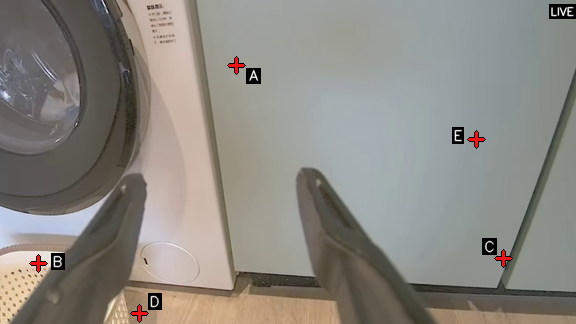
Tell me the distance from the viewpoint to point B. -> It's 0.616 meters away.
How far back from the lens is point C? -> I'd estimate 0.594 meters.
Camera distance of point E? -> Point E sits about 0.485 meters away.
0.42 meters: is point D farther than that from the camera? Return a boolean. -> True
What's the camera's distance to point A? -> Close to 0.435 meters.
